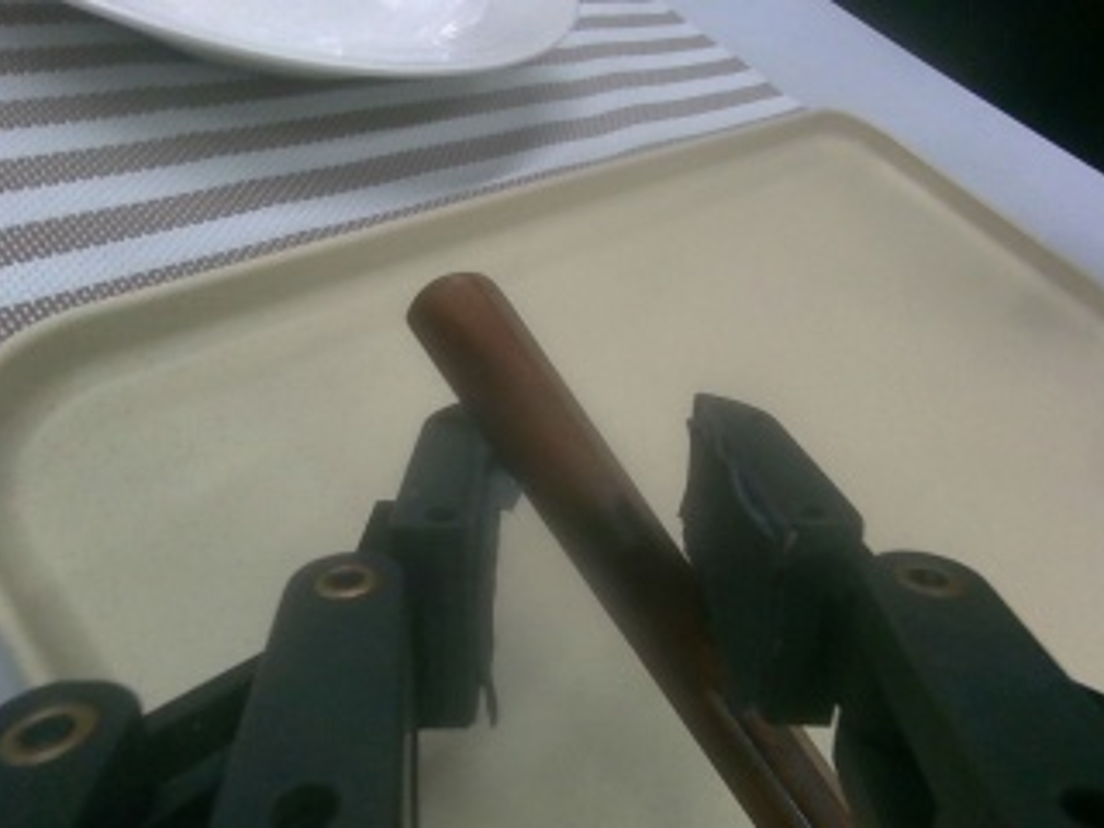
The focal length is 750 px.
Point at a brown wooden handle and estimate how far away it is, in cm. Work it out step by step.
Location: (519, 401)
Endpoints: (591, 585), (668, 533)
Size in the image = √((668 − 591)² + (585 − 533)²) = 93 px
Physical size ≈ 1.1 cm
Depth = focal length × physical size ÷ size in the image = 750 × 1.1 ÷ 93 = 8.9 cm
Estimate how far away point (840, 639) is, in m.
0.075
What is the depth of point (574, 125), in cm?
27.8
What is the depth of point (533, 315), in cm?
19.6
